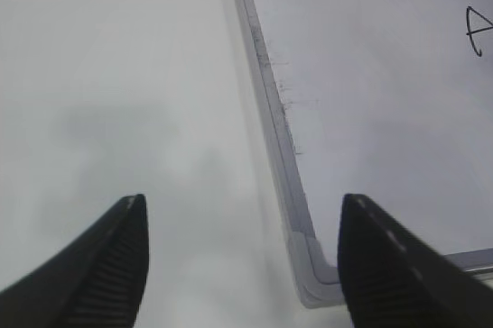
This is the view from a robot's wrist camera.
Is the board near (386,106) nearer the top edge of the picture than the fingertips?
Yes.
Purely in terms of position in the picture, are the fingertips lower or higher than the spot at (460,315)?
Higher.
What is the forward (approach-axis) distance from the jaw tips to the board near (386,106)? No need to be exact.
264 mm.
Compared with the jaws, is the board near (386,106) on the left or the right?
Right.
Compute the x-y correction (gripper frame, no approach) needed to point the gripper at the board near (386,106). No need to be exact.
Right 128 mm and down 64 mm.
